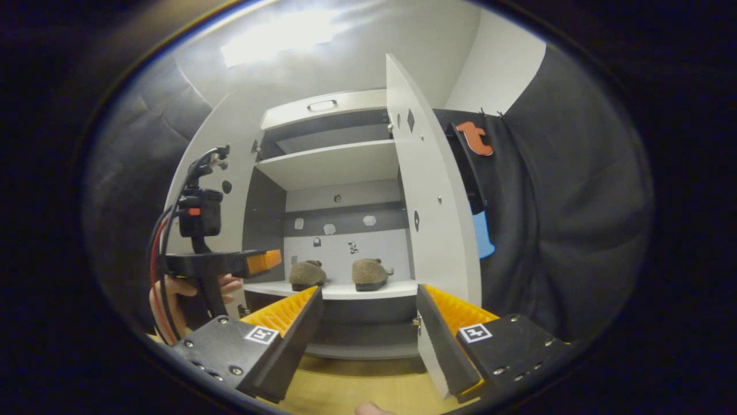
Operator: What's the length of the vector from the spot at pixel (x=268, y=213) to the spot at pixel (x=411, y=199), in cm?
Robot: My estimate is 51.6 cm.
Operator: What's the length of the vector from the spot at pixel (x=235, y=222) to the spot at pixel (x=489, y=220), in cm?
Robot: My estimate is 96.8 cm.
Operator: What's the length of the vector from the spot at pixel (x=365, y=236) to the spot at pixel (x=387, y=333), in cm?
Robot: My estimate is 39.7 cm.
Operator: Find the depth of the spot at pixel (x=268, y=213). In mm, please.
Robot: About 596 mm.
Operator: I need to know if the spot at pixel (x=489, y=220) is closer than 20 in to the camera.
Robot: no
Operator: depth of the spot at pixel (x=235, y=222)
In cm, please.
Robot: Estimated at 40.5 cm.
